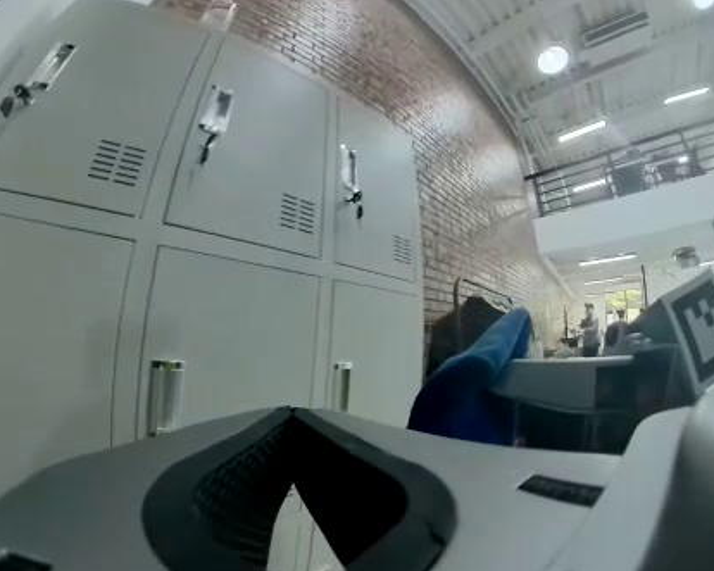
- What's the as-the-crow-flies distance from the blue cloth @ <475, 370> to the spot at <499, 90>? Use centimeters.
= 568.6
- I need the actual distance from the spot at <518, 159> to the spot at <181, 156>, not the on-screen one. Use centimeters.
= 553.3
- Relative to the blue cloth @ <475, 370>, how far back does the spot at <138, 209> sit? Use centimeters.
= 9.7
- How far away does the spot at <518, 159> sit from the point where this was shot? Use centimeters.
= 428.1
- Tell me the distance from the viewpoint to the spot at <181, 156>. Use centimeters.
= 28.7
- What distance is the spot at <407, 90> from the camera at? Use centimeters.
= 169.6
